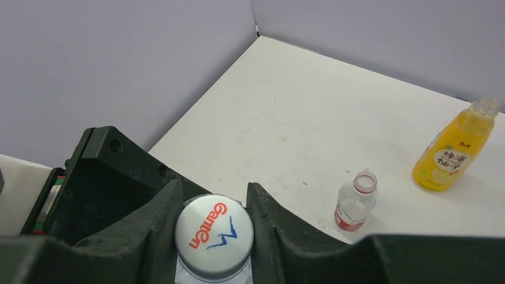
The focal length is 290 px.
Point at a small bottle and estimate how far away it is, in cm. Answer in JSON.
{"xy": [354, 206], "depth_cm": 46.5}
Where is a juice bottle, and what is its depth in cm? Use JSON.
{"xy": [452, 150], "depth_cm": 45.0}
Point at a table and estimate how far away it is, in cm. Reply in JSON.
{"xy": [300, 103], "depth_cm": 74.6}
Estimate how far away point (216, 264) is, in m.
0.108
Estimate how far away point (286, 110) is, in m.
0.747
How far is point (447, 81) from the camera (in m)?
0.631
